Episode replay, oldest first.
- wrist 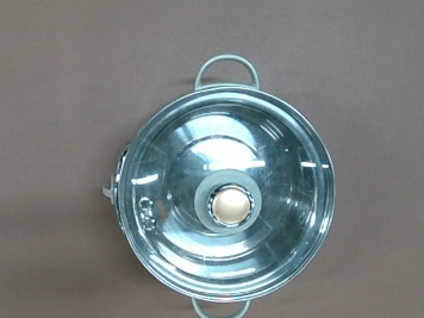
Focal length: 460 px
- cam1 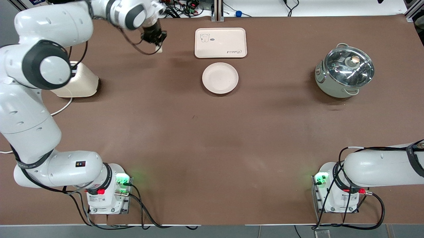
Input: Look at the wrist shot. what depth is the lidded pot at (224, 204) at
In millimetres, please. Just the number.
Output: 459
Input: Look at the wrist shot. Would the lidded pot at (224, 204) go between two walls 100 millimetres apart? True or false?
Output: false
